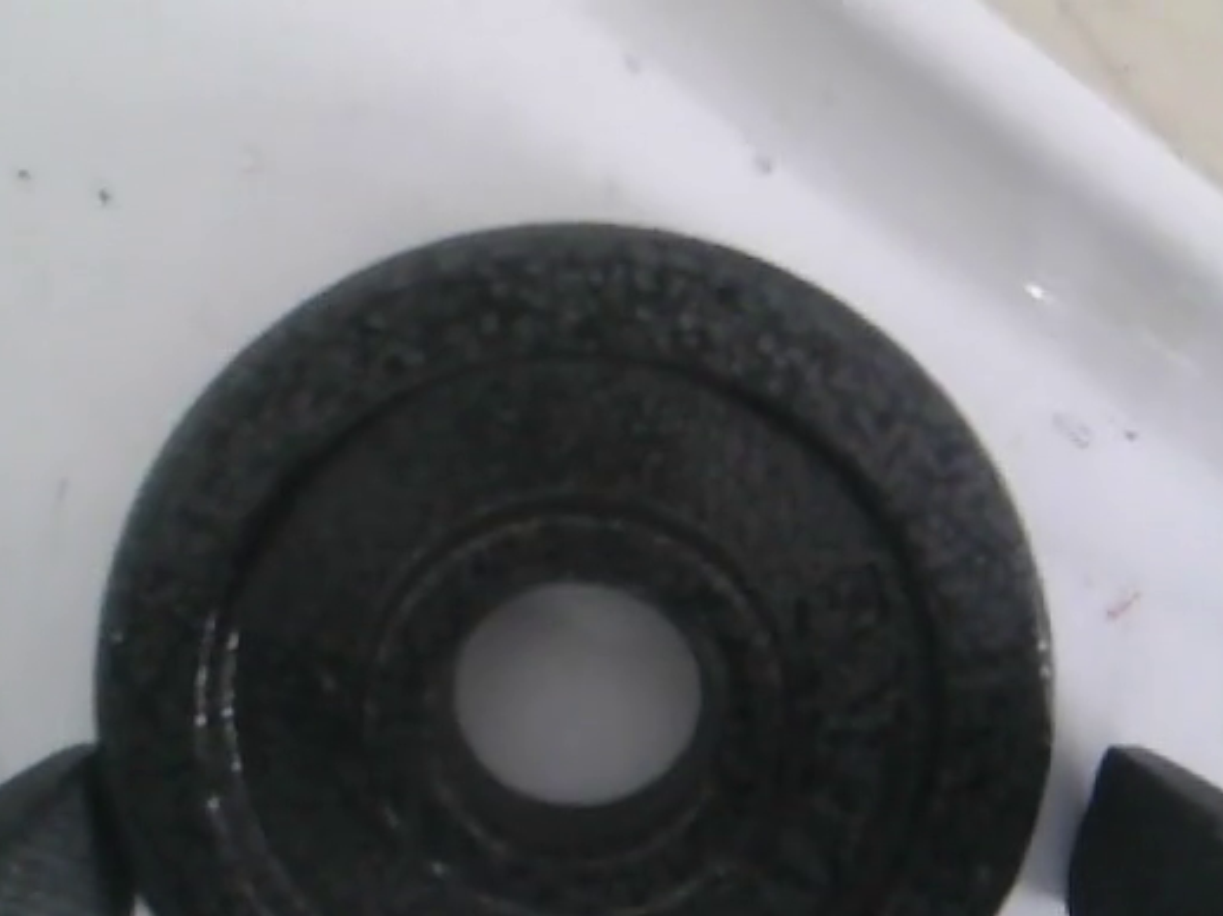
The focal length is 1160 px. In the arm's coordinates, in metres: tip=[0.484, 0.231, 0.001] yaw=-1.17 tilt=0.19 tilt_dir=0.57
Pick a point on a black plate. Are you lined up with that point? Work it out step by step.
Black plate: at (572, 402)
Where the gripper would land: (607, 820)
Offset right in the image ≈ -0.004 m
Offset up in the image ≈ 0.045 m
Image right, in the arm's axes = (cos(yaw), sin(yaw)) = (cos(-1.17), sin(-1.17)) = (0.390, -0.921)
Image up, in the arm's axes = (-sin(yaw), cos(yaw)) = (0.921, 0.390)
Move = offset right × image right + offset up × image up = -0.004 × (0.390, -0.921) + 0.045 × (0.921, 0.390) = (0.040, 0.021) m
Target = tip + move = (0.484, 0.231) + (0.040, 0.021) = (0.524, 0.252) m
Length of the move = √(0.040² + 0.021²) = 0.045 m
Lined up (within 0.02 m)? 0.045 ≥ 0.02, so no
